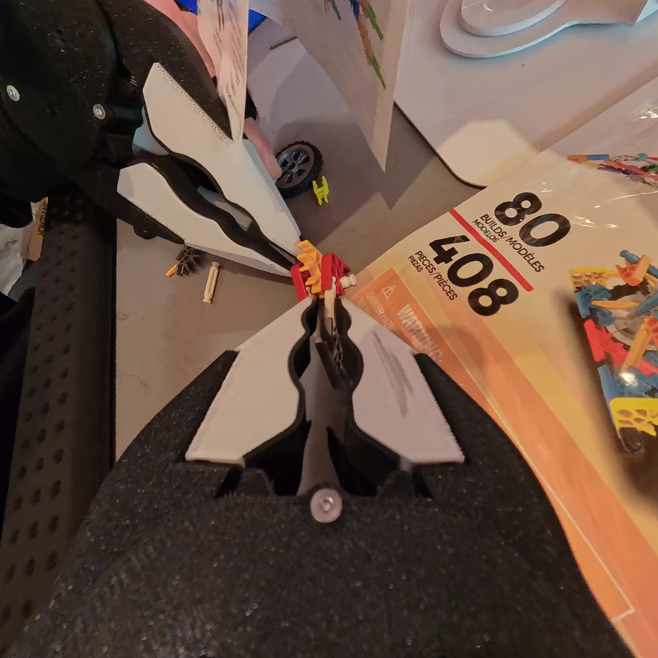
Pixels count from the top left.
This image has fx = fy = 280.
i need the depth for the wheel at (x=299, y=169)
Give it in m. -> I'd estimate 0.199m.
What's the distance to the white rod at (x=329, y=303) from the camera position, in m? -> Estimated at 0.147m.
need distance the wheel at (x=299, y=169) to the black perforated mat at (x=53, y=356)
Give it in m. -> 0.253m
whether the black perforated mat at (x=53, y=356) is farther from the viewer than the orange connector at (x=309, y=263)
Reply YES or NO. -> YES
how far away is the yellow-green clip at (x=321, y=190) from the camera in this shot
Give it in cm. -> The camera is 18.7cm from the yellow-green clip at (x=321, y=190).
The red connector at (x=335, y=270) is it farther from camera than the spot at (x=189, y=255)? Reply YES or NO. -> NO
